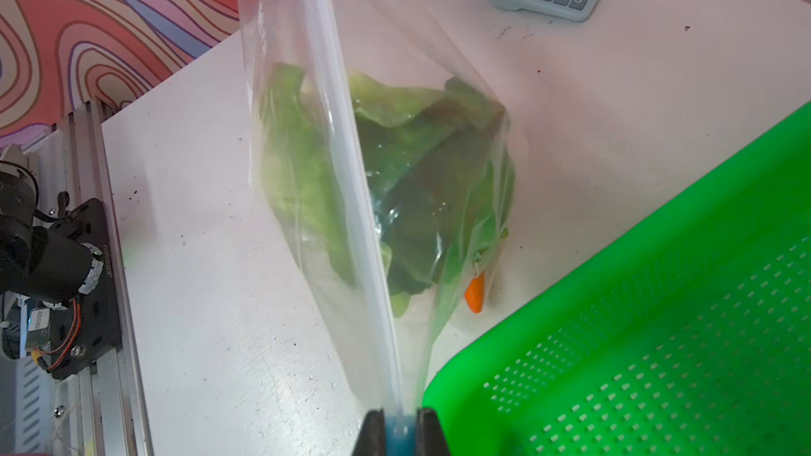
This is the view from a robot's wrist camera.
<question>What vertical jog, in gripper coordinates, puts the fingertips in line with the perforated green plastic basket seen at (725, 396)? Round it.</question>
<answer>down 12 centimetres</answer>
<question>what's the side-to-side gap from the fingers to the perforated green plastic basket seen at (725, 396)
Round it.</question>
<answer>right 21 centimetres</answer>
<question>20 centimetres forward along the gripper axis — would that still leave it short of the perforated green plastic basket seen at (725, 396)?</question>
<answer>no</answer>
